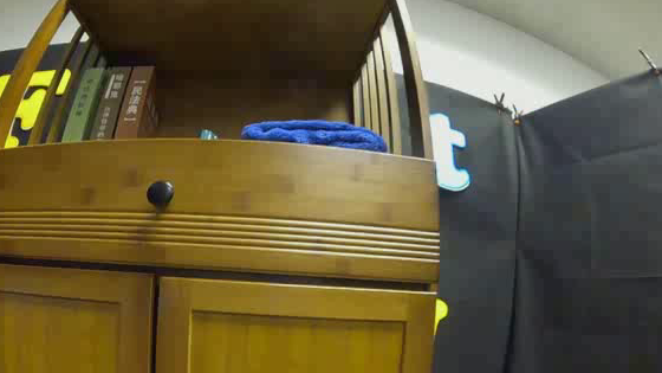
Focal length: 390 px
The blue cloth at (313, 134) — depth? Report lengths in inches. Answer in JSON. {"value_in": 19.1}
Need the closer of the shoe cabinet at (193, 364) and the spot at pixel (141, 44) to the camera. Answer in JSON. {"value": "shoe cabinet at (193, 364)"}
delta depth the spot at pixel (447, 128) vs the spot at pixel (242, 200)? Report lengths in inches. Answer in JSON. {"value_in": 28.9}
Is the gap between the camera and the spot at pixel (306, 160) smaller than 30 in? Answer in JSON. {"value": true}
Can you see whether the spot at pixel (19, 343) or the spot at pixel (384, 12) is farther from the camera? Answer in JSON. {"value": "spot at pixel (384, 12)"}
